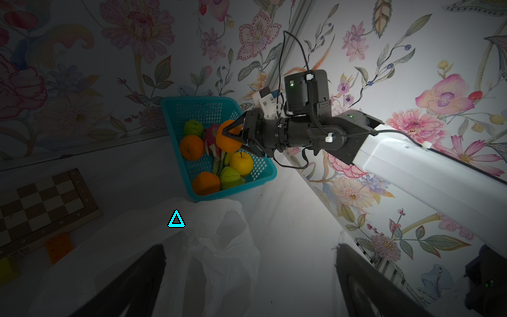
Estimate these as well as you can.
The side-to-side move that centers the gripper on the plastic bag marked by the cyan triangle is 11.6 centimeters to the left.
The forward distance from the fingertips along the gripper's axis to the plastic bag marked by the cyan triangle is 15.2 centimeters.
